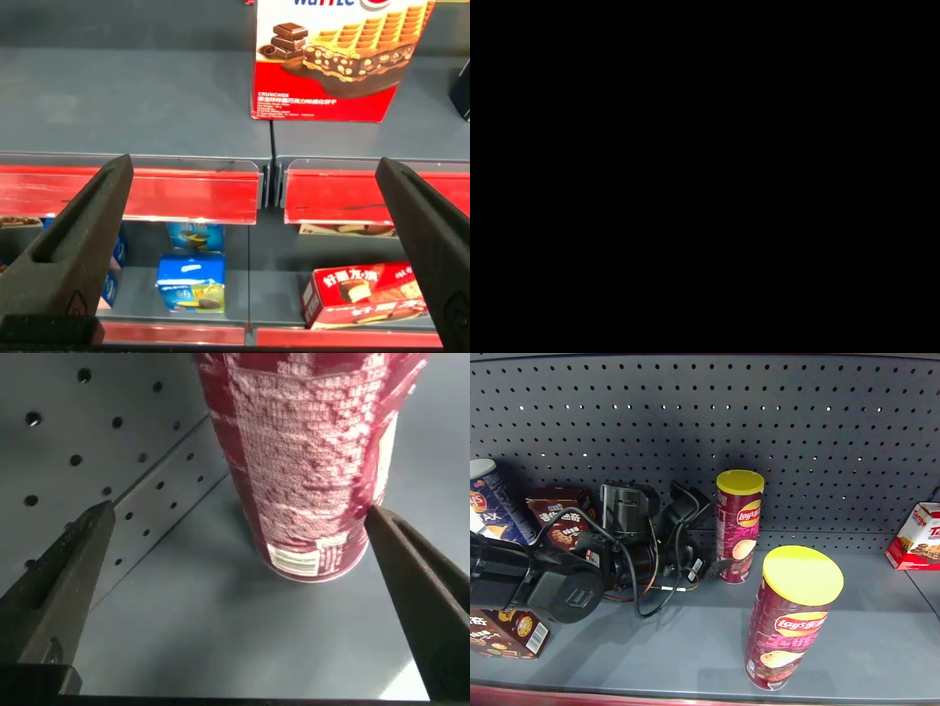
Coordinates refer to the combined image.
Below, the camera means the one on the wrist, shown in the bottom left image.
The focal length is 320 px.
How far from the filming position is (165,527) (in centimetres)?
20.6

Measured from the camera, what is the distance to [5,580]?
0.470 feet

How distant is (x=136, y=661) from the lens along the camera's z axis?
184mm

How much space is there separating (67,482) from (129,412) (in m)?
0.04

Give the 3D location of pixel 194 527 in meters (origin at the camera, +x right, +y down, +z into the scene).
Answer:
(-0.027, -0.002, 0.213)

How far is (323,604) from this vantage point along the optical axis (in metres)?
0.18

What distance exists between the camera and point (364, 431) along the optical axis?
0.288ft

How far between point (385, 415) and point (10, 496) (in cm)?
13.6

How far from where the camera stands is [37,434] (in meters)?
0.12

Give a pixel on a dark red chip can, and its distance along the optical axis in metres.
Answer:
(312, 461), 0.094 metres

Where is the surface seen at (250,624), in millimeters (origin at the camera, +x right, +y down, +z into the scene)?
(9, 54, 183)

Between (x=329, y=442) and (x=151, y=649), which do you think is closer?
(x=329, y=442)

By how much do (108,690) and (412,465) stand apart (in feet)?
0.76

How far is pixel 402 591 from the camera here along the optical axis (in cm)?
10.4

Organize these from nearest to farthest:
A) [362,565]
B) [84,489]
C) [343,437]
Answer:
[343,437] < [84,489] < [362,565]

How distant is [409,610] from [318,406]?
0.07 meters

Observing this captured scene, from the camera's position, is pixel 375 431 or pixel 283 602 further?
pixel 283 602

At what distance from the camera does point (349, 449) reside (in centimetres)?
9.2
